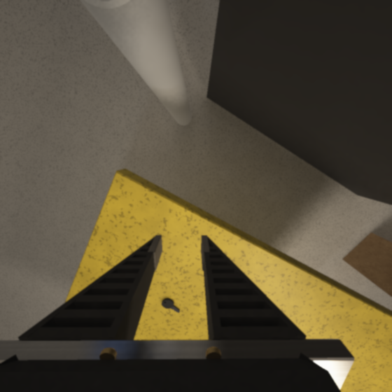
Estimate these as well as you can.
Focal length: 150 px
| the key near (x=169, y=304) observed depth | 27.0 centimetres. |
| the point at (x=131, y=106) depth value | 77.4 centimetres. |
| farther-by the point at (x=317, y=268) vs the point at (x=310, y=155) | 35.5 centimetres. |
